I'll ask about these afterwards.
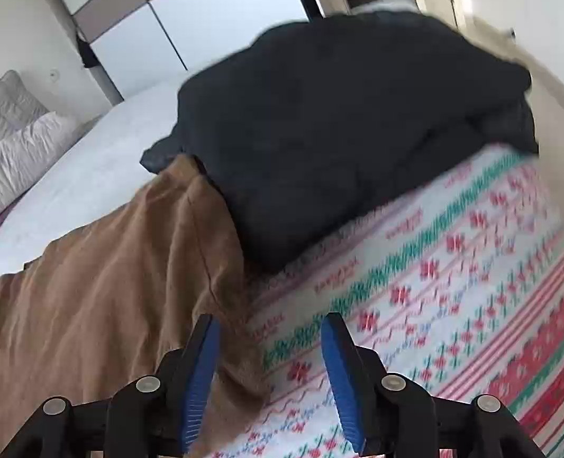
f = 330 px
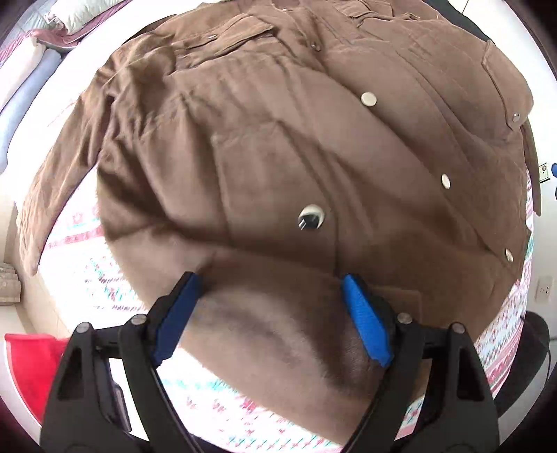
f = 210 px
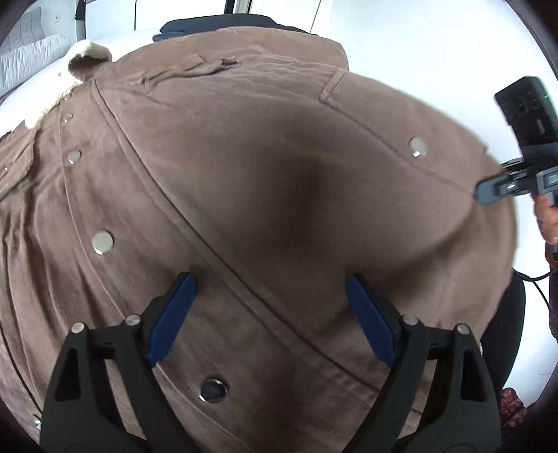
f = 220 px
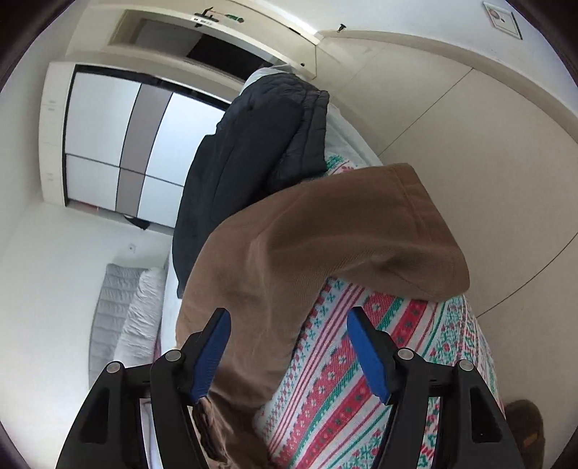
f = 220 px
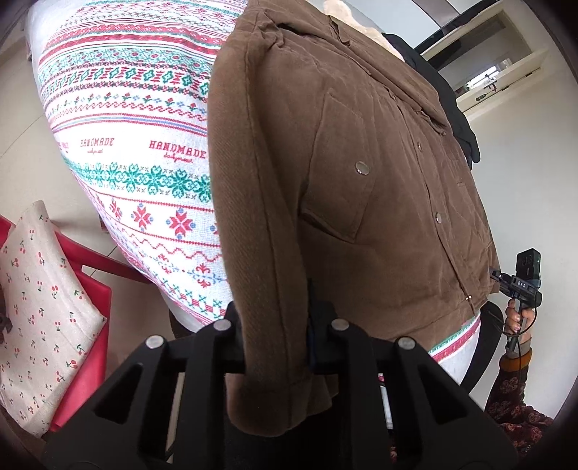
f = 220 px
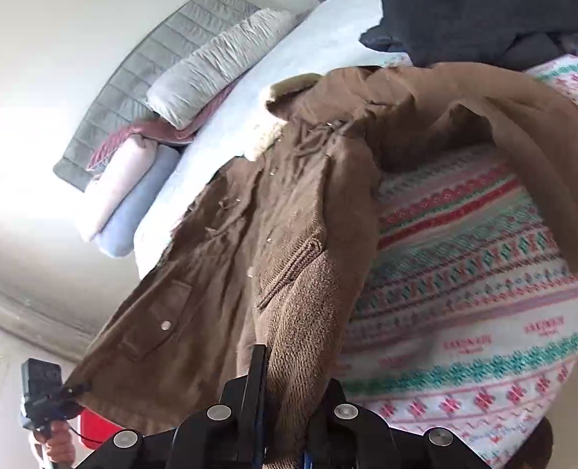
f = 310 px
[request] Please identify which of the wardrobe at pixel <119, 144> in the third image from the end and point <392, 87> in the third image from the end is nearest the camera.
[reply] point <392, 87> in the third image from the end
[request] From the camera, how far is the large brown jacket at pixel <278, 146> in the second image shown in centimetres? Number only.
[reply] 14.2
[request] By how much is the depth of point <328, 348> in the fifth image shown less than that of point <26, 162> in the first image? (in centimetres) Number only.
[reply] 97.3
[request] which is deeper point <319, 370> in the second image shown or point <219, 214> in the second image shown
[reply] point <219, 214> in the second image shown
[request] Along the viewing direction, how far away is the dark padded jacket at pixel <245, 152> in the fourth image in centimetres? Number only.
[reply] 25.2
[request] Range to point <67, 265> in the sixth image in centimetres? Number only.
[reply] 167.8
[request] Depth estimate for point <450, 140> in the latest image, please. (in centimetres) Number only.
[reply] 29.9
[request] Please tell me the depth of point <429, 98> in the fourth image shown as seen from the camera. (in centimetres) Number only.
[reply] 63.7
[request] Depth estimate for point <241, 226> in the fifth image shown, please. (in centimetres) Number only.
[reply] 8.4
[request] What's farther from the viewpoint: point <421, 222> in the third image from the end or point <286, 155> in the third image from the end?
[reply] point <286, 155> in the third image from the end
